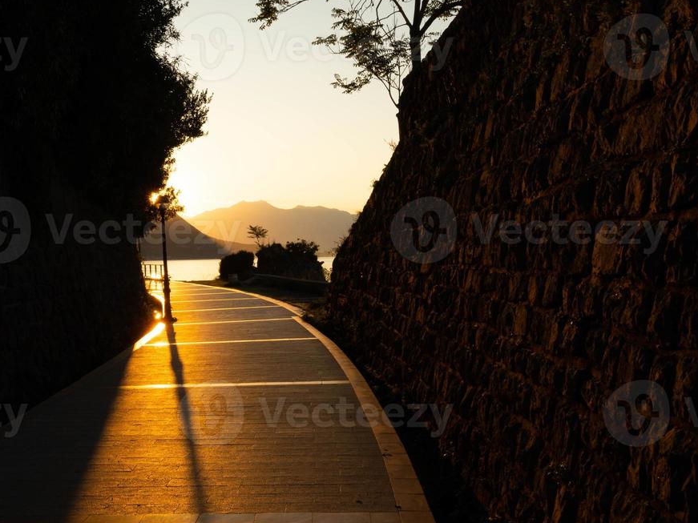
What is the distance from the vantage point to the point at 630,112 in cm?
396

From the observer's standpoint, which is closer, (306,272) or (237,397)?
(237,397)

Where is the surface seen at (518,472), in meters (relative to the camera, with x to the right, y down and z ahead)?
(1.02, 1.29, 5.13)

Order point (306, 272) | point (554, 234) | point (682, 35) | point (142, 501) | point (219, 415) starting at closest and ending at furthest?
point (682, 35)
point (554, 234)
point (142, 501)
point (219, 415)
point (306, 272)

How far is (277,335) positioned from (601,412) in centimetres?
1403

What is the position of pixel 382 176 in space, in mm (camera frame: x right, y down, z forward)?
(551, -1431, 13822)

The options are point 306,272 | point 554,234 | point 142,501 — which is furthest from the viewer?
point 306,272

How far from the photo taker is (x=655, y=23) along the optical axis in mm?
3782

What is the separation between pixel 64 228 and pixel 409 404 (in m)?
7.30

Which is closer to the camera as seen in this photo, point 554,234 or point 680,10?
point 680,10

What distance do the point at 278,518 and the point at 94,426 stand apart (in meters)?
3.83

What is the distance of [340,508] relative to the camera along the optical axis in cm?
590

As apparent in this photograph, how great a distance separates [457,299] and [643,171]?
3.89 meters

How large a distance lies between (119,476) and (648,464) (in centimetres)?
464

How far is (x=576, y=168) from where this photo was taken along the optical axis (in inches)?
182

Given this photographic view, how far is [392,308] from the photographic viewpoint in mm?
11493

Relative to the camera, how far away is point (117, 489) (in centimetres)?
629

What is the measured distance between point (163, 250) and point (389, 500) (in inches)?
830

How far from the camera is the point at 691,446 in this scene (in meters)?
3.08

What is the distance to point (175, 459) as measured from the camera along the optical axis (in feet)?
23.8

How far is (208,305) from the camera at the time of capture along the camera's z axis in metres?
29.1

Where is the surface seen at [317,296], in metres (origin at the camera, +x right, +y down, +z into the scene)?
(-1.29, 1.43, 32.99)

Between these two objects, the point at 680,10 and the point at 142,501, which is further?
the point at 142,501
